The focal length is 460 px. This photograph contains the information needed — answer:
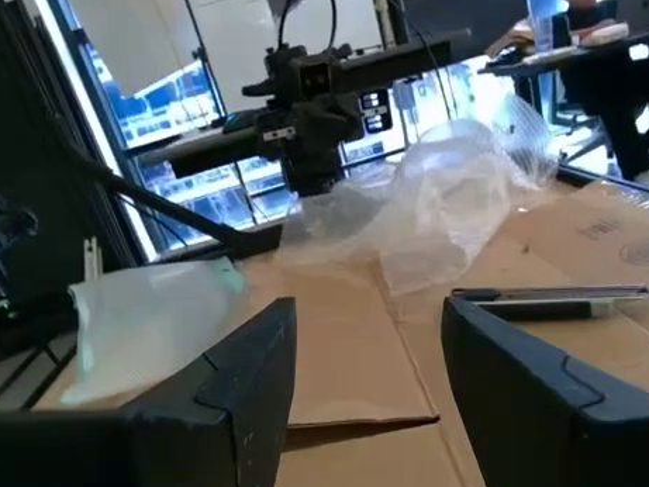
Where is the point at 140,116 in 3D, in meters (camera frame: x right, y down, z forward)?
(-1.395, -0.964, 3.449)

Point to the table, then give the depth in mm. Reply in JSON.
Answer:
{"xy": [648, 34], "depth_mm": 2357}

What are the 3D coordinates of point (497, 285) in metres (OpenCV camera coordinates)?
(0.170, 0.041, 0.443)

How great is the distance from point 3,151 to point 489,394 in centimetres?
332.9

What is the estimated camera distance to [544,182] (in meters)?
0.639

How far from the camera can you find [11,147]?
8.910 ft

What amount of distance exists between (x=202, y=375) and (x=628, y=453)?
5.5 cm

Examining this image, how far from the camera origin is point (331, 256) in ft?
2.060

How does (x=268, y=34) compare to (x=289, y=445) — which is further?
(x=268, y=34)

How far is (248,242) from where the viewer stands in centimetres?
79.5

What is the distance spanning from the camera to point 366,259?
58.6cm

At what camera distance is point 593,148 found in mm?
3108

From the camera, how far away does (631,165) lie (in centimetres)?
275.6

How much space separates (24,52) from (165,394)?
0.793 m

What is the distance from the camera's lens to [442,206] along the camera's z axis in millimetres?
619

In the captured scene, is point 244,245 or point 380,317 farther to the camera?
point 244,245

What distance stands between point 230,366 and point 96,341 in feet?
1.809

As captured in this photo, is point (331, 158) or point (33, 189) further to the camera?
point (33, 189)
